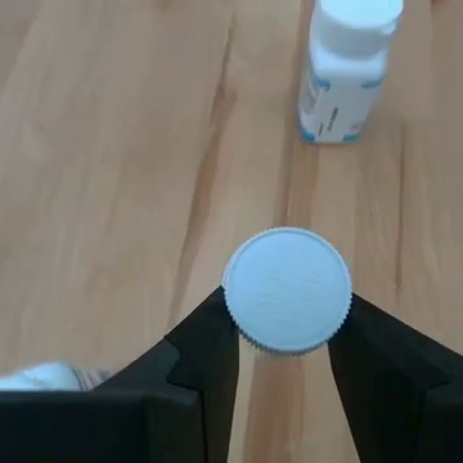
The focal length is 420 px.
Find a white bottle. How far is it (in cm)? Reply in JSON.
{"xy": [351, 23], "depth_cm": 18.1}
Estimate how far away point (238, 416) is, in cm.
19.7
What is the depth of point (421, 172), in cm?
24.7
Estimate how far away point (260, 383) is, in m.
0.202
